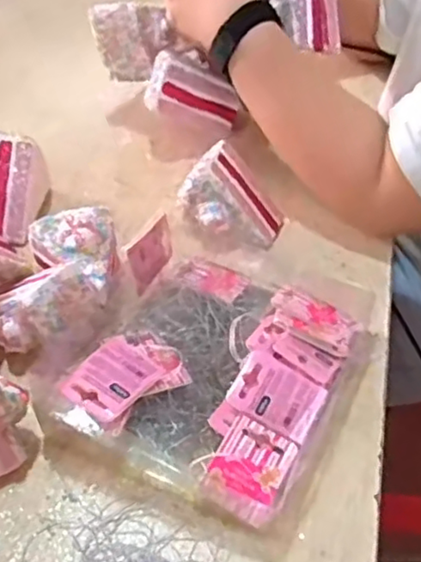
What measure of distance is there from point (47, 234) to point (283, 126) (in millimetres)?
217

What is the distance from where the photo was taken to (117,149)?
0.650m

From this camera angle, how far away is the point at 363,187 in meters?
0.533

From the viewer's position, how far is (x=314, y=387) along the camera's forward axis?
16.60 inches

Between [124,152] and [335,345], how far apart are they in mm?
311

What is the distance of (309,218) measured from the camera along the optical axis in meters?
0.593

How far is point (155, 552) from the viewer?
1.163 ft

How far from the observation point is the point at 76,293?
0.439m

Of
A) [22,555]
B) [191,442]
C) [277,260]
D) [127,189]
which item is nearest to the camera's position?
[22,555]

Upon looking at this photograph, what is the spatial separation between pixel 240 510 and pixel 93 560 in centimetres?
9.1

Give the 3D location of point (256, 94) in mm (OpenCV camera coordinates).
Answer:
(39, -153, 560)

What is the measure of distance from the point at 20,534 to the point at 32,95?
50.3 cm

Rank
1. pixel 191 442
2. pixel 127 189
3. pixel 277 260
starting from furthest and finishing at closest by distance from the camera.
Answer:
pixel 127 189
pixel 277 260
pixel 191 442

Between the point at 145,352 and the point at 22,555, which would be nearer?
the point at 22,555

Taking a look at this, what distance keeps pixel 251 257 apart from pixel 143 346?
145mm

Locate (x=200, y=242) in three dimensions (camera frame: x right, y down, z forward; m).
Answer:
(-0.008, -0.031, 0.552)

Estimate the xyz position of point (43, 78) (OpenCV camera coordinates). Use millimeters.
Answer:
(-181, -215, 736)

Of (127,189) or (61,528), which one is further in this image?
(127,189)

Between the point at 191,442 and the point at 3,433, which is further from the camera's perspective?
the point at 191,442

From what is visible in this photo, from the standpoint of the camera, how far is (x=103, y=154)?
0.646 m

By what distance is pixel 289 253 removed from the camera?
552mm

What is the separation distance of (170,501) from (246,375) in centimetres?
9.7

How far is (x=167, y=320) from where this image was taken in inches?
18.24
